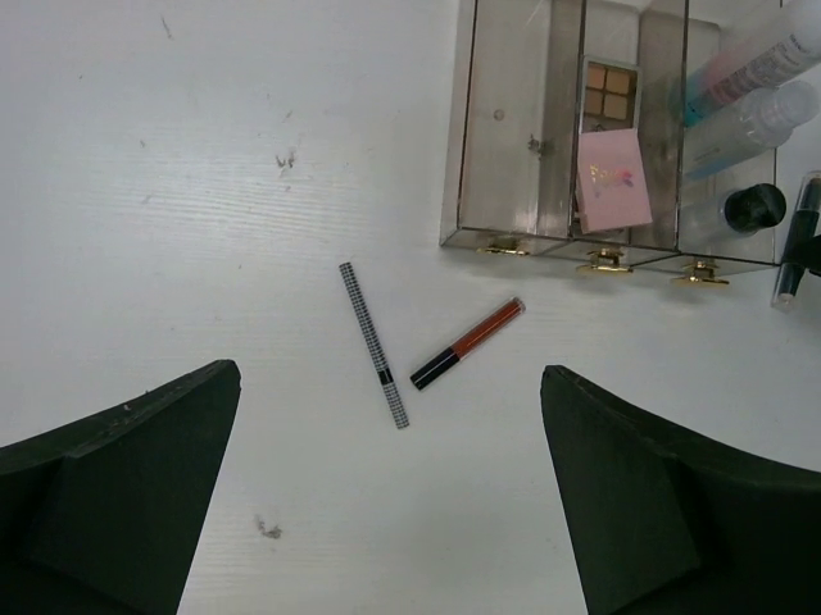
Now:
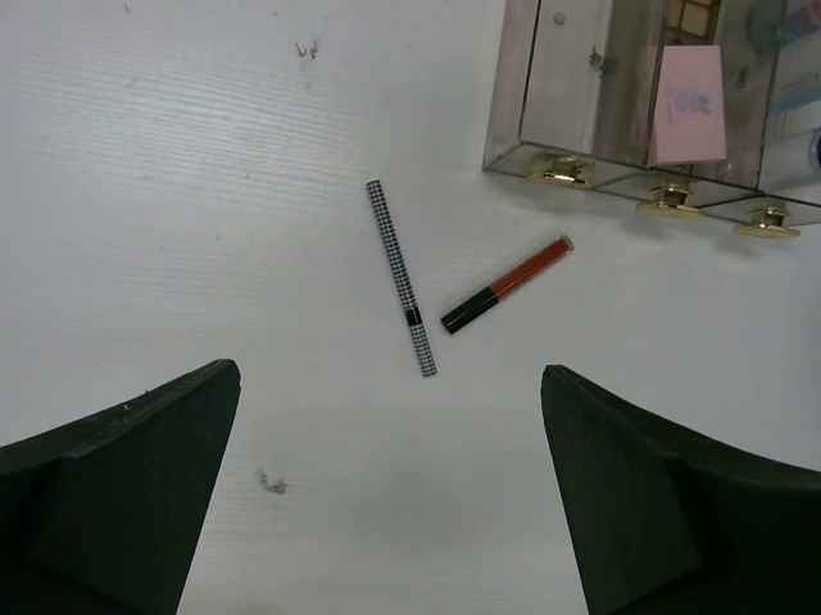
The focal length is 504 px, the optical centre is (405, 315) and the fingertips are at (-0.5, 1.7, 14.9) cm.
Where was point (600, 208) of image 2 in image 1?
[547, 271]
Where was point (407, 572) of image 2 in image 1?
[396, 608]
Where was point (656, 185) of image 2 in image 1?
[590, 249]
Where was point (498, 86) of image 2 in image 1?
[448, 175]
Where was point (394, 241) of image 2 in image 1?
[365, 312]
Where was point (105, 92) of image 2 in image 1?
[125, 209]
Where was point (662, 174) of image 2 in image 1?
[590, 243]
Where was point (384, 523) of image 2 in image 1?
[372, 563]
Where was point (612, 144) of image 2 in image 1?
[552, 215]
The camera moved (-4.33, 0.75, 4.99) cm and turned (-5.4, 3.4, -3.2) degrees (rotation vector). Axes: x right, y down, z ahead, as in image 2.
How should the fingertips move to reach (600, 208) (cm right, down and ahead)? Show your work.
Match in image 1: (547, 271)
Lens distortion: small
Without the rotation = (547, 271) rotated by (5.4, -3.4, 3.2) degrees = (520, 231)
Parallax in x = 520 − 600 = -80 px
Pixels from centre = 520 − 405 = 115 px
Depth = (focal length × move right − pixels from centre × move ahead) / parallax = (504 × (-4.33) − 115 × 4.99) / (-80) = (-2182.32 − 573.85) / (-80) = -2756.17 / (-80) = 34.5 cm
Right of the camera ≈ 13.5 cm
Down from the camera ≈ -7.4 cm
From the fingertips = (right, down, depth) − fingertips = (13.5, -7.4, 34.5) − (-0.5, 1.7, 14.9) = (14.0, -9.1, 19.6) cm
Between the fingers? no
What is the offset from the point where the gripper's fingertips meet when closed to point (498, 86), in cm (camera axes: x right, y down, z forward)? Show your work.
Match in image 1: (448, 175)
Lens distortion: small
Without the rotation = (448, 175) rotated by (5.4, -3.4, 3.2) degrees = (428, 125)
Parallax in x = 428 − 498 = -70 px
Pixels from centre = 428 − 405 = 23 px
Depth = (focal length × move right − pixels from centre × move ahead) / parallax = (504 × (-4.33) − 23 × 4.99) / (-70) = (-2182.32 − 114.77) / (-70) = -2297.09 / (-70) = 32.8 cm
Right of the camera ≈ 6.1 cm
Down from the camera ≈ -15.1 cm
From the fingertips = (right, down, depth) − fingertips = (6.1, -15.1, 32.8) − (-0.5, 1.7, 14.9) = (6.6, -16.8, 17.9) cm
Between the fingers? no
